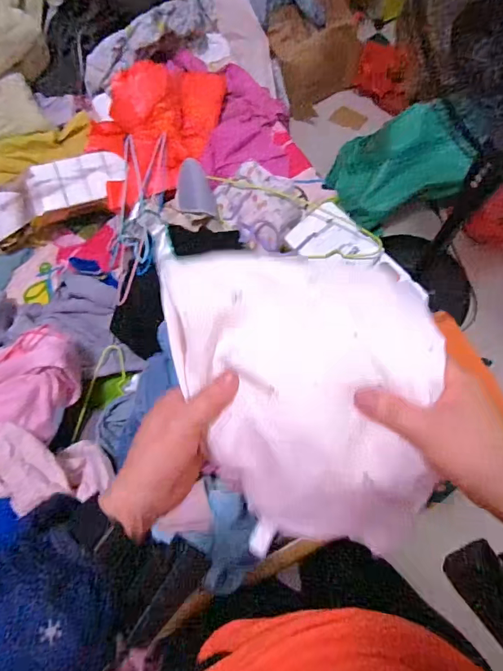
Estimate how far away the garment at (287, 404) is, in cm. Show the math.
Endpoints: (294, 256), (296, 537)
True span ~ 21.8 cm
Span in pixels = sqrt((296 - 294)**2 + (537 - 256)**2) = 281 px
Focal length ~ 430 px
Depth = focal length * true span / span in pixels = 430 * 21.8 / 281 = 33.4 cm
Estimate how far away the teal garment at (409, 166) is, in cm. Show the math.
Endpoints: (327, 188), (459, 113)
True span ~ 42.7 cm
Span in pixels = sqrt((459 - 327)**2 + (188 - 113)**2) = 152 px
Depth = focal length * true span / span in pixels = 430 * 42.7 / 152 = 120.8 cm
